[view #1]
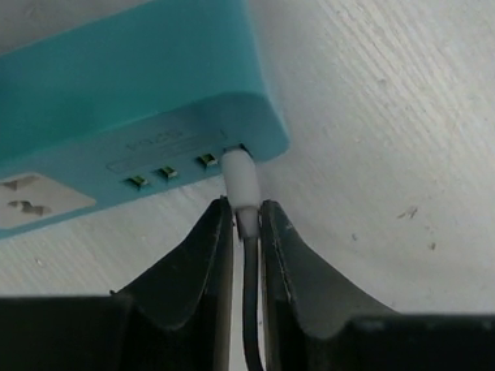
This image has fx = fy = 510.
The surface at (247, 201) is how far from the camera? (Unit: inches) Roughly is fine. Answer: About 5 inches
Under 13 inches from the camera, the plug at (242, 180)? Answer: Yes
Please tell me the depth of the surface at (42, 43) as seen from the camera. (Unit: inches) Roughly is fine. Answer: About 5 inches
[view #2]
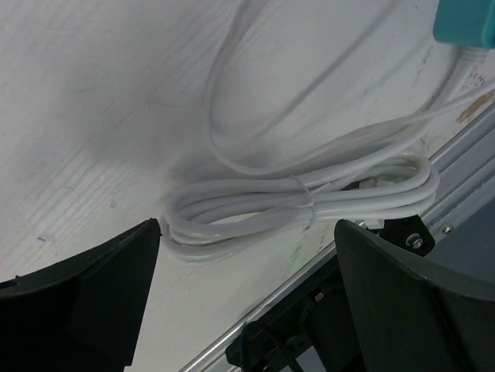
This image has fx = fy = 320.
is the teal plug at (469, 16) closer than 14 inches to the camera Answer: Yes
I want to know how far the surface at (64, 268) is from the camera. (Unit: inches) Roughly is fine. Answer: About 3 inches
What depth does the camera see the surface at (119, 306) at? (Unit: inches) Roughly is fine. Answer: About 4 inches
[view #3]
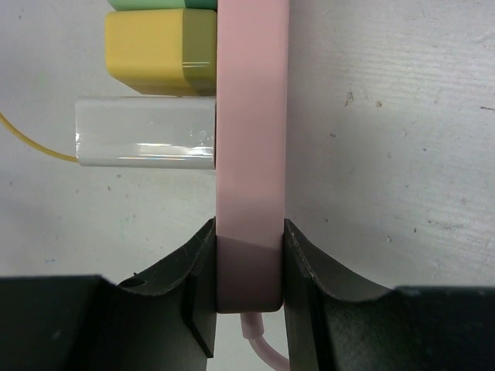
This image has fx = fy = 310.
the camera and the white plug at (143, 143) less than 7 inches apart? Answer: Yes
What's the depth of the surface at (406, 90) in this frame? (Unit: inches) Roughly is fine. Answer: About 6 inches
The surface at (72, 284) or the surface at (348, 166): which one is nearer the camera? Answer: The surface at (72, 284)
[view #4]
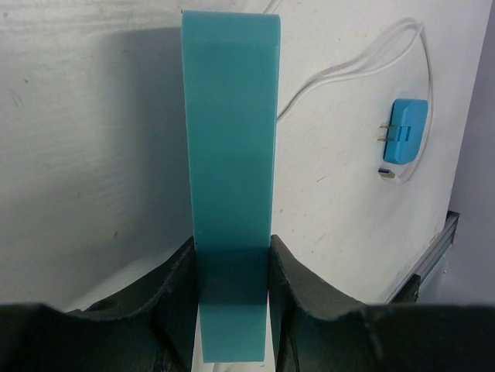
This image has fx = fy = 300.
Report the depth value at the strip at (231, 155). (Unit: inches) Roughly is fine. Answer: About 4 inches
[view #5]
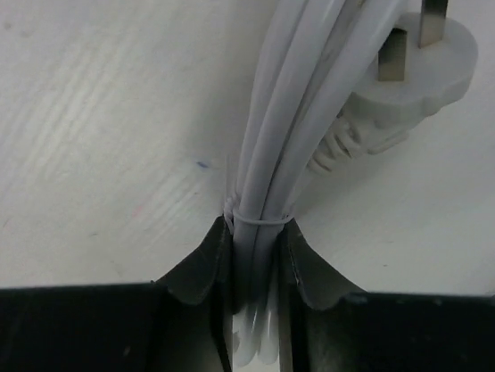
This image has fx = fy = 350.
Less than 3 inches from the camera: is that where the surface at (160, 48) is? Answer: No
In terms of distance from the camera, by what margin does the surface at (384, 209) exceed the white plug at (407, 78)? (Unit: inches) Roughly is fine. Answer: About 2 inches
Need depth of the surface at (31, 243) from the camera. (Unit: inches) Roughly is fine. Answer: About 6 inches
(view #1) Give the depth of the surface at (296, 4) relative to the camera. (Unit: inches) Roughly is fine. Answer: About 6 inches
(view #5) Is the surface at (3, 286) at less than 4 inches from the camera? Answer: No
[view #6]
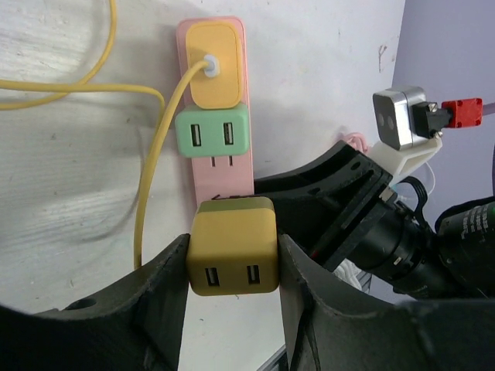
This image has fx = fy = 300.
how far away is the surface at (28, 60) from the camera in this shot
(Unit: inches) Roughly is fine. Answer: About 6 inches
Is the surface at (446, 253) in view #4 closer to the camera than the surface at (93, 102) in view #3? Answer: No
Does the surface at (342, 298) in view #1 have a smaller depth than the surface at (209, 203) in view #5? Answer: Yes
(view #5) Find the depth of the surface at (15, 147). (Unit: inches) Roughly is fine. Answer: About 5 inches
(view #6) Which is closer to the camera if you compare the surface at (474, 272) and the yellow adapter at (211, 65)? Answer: The yellow adapter at (211, 65)
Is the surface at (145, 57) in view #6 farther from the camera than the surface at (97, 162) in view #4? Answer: Yes
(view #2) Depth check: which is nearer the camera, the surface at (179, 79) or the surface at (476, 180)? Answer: The surface at (179, 79)
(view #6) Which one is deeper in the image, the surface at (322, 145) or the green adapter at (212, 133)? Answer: The surface at (322, 145)
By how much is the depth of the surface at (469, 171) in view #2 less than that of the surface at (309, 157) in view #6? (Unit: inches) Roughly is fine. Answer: 5 inches
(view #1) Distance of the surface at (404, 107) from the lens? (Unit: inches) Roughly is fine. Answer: About 7 inches
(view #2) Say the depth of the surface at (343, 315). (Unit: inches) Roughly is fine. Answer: About 9 inches
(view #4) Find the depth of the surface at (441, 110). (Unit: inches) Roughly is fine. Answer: About 15 inches
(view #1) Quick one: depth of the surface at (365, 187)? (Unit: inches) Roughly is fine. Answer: About 7 inches
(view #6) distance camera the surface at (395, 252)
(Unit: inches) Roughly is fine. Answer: About 9 inches
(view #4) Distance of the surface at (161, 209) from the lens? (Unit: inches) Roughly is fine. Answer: About 6 inches
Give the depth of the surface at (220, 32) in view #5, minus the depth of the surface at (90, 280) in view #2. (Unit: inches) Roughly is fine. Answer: 1 inch
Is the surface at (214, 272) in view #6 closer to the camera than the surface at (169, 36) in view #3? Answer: No
